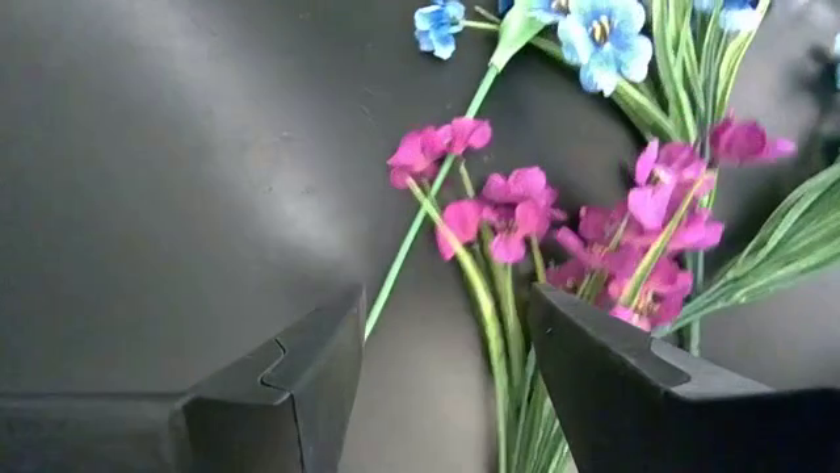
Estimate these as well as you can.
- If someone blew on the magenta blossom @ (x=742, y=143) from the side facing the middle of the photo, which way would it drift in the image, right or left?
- Right.
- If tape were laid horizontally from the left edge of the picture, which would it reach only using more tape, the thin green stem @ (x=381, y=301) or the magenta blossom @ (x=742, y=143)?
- The magenta blossom.
